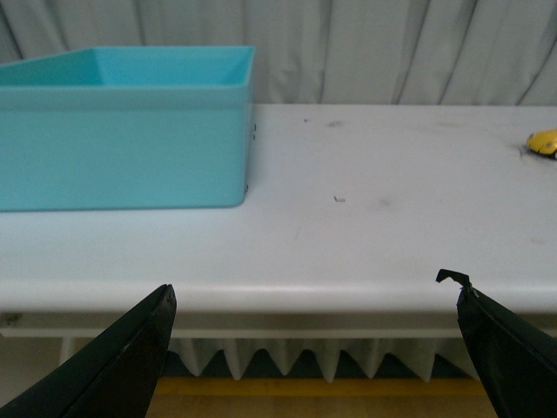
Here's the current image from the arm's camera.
<question>Does the point at (295, 80) lie beyond 0.3 m of the camera?</question>
<answer>yes</answer>
<question>am i right that the point at (425, 206) is further from camera than the point at (57, 259)</question>
<answer>yes</answer>
<question>Is the distance from the camera to the point at (140, 273) smaller than the distance from the camera to the point at (301, 87)?</question>
<answer>yes</answer>
<question>how far the point at (410, 161) from the point at (295, 80)</question>
<answer>0.261 m</answer>
<question>what's the real distance the point at (140, 273) to the point at (204, 147)</question>
<answer>0.119 m</answer>
<question>How far is the point at (425, 206) located from the point at (301, 87)?</question>
<answer>0.349 m</answer>
<question>Checking: how far is the point at (410, 161) from my camera right now?</question>
<answer>0.469 m</answer>
